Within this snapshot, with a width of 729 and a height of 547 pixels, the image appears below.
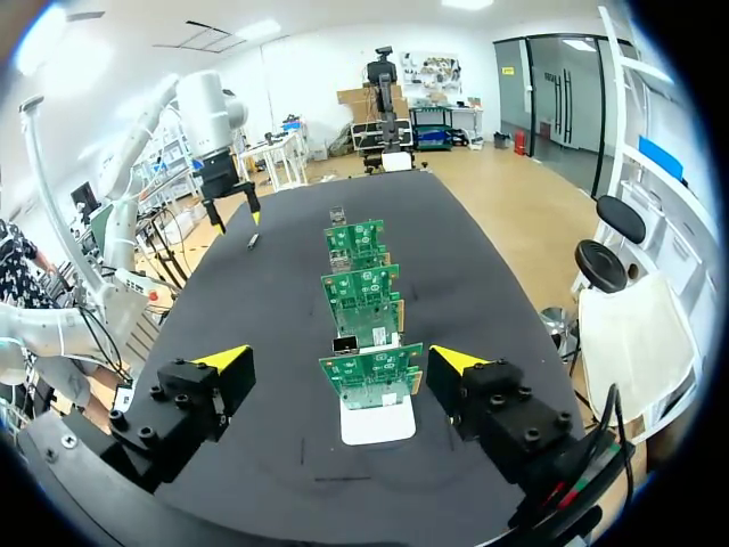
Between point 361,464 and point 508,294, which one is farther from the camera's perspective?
point 508,294

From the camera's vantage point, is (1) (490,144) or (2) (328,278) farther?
(1) (490,144)

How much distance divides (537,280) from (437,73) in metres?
3.52

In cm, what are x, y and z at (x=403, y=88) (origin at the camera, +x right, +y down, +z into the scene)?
(83.8, -273.3, 289.0)

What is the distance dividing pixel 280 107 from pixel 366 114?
1.33m

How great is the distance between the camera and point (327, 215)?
0.59 m

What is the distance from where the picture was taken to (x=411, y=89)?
2905mm

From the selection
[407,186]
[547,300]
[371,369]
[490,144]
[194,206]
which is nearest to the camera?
[371,369]

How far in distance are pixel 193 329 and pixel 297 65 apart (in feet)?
12.62

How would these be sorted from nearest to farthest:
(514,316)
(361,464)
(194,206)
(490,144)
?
1. (361,464)
2. (514,316)
3. (194,206)
4. (490,144)

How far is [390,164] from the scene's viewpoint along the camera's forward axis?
2.23m

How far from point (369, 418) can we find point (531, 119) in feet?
14.75

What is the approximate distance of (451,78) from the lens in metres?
2.75

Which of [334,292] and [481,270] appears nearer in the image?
[334,292]

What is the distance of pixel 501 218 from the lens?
170.4cm

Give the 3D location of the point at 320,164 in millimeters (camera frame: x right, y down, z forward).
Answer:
(-421, -1491, 3309)

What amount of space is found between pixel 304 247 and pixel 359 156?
3.22 m

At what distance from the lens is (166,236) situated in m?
2.45

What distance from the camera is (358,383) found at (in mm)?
168

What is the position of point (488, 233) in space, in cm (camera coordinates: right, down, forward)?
(104.6, -24.8, 158.9)

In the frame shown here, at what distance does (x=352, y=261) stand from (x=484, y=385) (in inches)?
9.00

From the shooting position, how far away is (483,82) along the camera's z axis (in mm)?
2751

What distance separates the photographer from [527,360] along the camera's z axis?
0.745 ft
